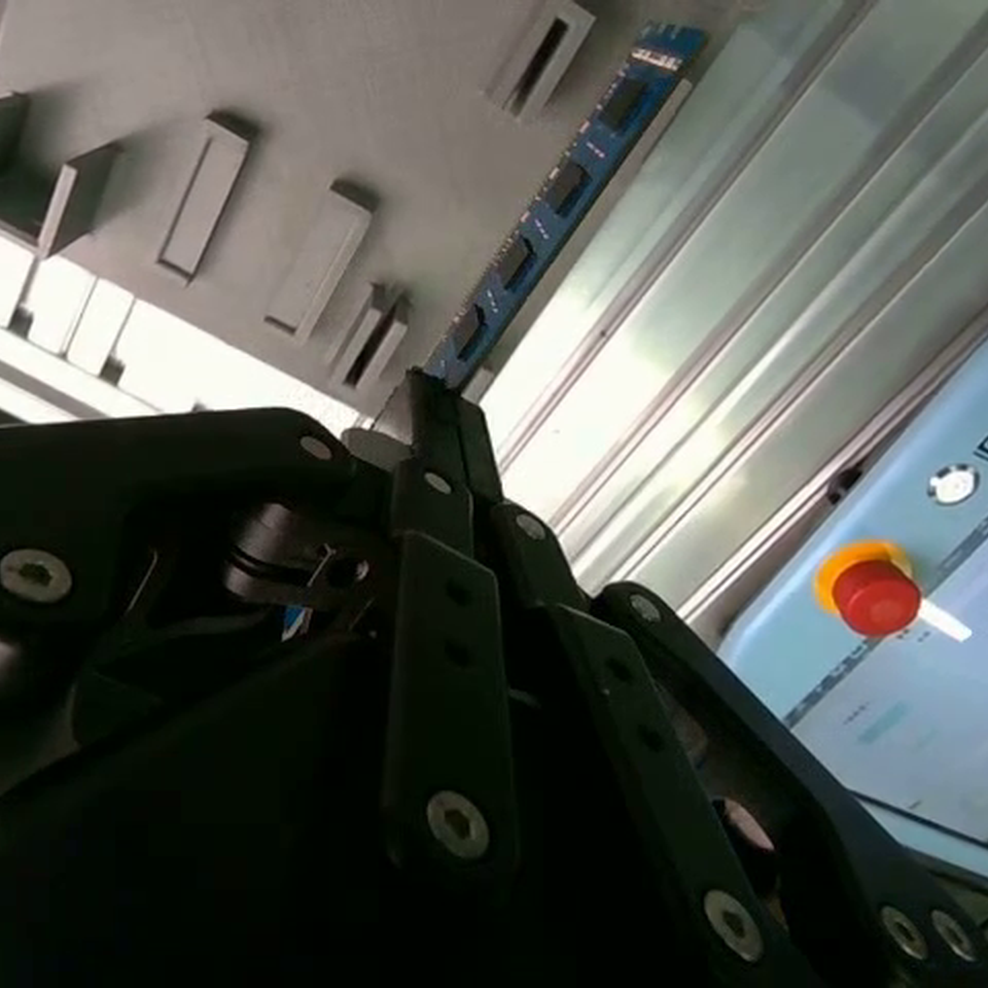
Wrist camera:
| gripper opening for the red button at pixel (879,597) | 3 cm |
| depth reading for the red button at pixel (879,597) | 31 cm |
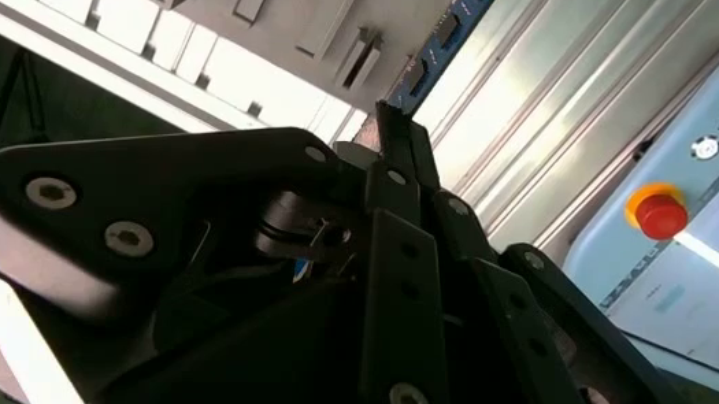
| depth reading for the red button at pixel (660,212) | 34 cm |
